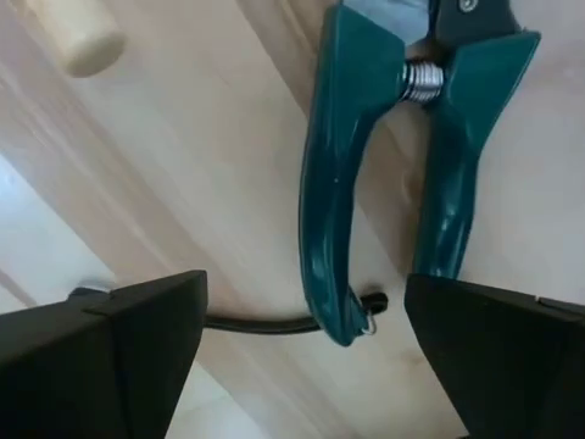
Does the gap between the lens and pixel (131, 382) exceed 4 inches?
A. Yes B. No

B.

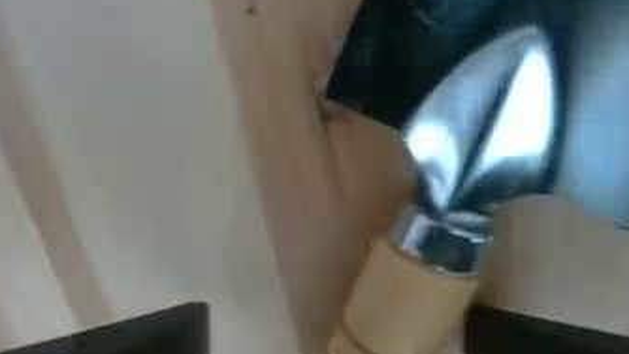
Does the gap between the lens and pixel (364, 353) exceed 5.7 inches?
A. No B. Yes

A.

